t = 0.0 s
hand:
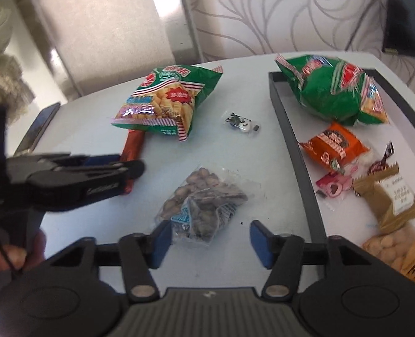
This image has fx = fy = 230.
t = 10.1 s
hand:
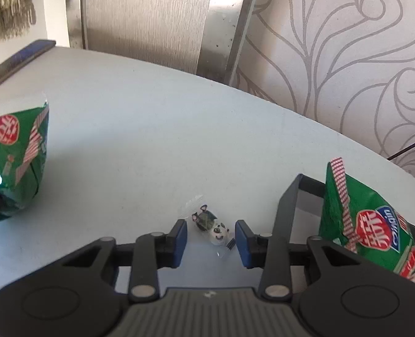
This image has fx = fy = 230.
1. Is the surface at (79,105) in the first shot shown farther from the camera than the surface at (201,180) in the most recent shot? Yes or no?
yes
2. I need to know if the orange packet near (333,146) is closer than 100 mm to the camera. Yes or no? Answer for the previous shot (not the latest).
no
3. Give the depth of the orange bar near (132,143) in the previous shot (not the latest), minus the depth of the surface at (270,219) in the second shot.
87 mm
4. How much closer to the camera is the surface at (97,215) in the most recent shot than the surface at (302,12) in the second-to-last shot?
237 mm
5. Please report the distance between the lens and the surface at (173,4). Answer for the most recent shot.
about 298 mm
